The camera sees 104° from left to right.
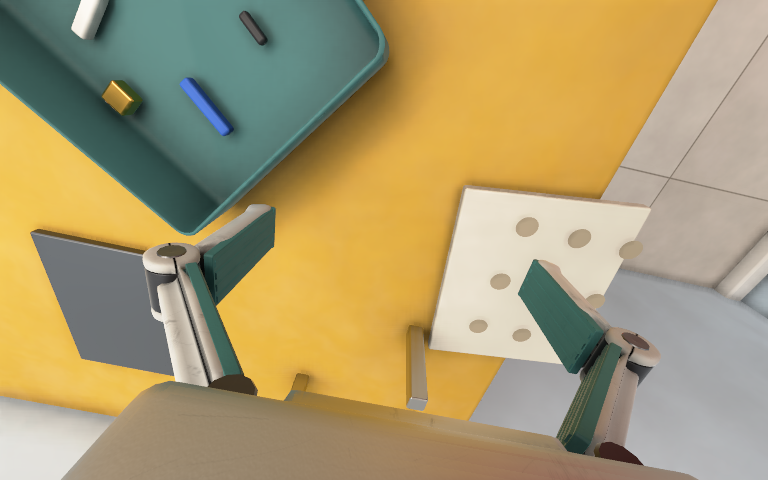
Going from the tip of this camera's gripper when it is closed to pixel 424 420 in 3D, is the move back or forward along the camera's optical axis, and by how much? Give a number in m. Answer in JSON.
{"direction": "back", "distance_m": 0.116}

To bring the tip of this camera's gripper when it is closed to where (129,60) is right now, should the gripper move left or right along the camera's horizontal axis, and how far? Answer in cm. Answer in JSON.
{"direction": "left", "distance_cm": 17.1}

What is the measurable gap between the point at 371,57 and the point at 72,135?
177 mm

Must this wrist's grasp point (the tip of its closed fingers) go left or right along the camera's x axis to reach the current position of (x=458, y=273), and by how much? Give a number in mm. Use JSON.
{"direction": "right", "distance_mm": 50}

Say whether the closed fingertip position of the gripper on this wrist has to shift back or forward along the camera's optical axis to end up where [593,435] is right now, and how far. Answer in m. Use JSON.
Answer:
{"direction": "back", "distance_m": 0.097}

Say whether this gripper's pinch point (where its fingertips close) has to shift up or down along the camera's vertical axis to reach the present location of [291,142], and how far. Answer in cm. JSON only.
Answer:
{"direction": "up", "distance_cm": 5.9}

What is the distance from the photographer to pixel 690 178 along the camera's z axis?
0.98 meters

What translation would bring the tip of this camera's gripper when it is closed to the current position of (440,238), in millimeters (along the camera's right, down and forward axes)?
(35, -8, 68)

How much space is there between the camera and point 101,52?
190 millimetres

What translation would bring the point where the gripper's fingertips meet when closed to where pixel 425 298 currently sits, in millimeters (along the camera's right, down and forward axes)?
(27, 46, 97)

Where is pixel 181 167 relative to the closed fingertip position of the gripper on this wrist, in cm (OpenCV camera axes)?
(-15.9, -6.0, 4.9)

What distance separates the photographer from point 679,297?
1038 millimetres

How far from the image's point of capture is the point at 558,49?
0.18 m

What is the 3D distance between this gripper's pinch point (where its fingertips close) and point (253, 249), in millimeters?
78

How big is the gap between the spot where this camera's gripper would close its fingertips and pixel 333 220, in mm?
86

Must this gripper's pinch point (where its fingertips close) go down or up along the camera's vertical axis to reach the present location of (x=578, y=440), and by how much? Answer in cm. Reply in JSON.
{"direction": "down", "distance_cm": 4.3}

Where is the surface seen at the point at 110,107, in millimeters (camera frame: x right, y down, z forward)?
(-183, -89, 202)

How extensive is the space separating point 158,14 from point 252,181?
11.4 cm

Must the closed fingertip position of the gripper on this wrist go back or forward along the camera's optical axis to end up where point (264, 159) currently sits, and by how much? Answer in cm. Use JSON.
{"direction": "forward", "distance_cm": 4.4}

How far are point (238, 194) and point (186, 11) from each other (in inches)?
4.35
